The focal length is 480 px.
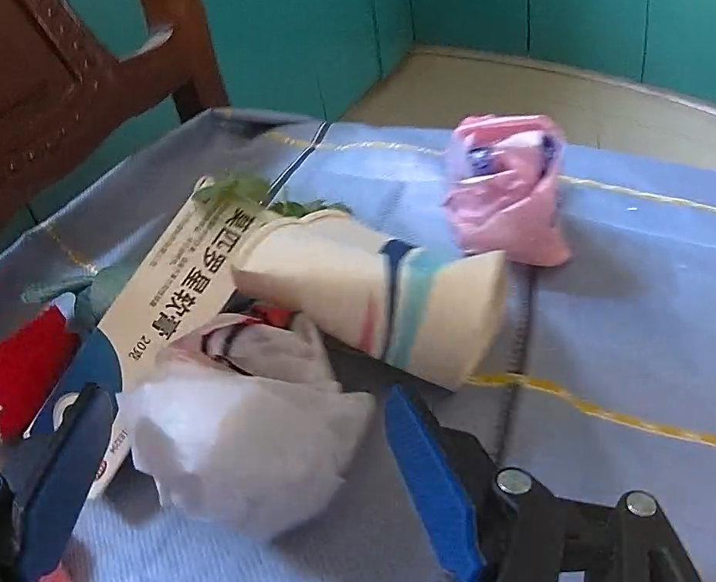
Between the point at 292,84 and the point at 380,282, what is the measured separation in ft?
3.070

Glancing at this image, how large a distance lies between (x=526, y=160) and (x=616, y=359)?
9.5 centimetres

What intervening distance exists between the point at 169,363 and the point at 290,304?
4.7 centimetres

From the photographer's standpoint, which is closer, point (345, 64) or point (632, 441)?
point (632, 441)

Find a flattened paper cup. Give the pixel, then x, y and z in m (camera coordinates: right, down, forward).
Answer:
(375, 299), at (0.006, 0.003, 0.152)

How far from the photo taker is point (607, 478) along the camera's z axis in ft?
0.488

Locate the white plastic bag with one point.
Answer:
(252,438)

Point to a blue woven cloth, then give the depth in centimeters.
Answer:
(646, 307), 20.1 centimeters

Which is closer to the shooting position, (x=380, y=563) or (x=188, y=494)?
(x=188, y=494)

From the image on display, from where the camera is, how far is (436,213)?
0.865 feet

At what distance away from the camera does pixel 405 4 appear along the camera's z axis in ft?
4.738

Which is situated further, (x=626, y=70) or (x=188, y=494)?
(x=626, y=70)

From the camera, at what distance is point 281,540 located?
0.147m

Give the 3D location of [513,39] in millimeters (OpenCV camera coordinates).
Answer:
(590, -854, 1444)

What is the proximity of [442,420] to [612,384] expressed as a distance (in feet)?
0.247

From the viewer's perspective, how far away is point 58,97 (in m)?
0.216

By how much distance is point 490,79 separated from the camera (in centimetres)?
142.4

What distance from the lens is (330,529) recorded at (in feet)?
0.490

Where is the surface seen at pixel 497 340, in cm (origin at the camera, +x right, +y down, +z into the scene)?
(6.0, 2.1, 19.7)

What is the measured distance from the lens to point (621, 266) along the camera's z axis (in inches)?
8.70

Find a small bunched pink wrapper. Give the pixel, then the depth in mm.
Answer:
(507, 199), 206 mm
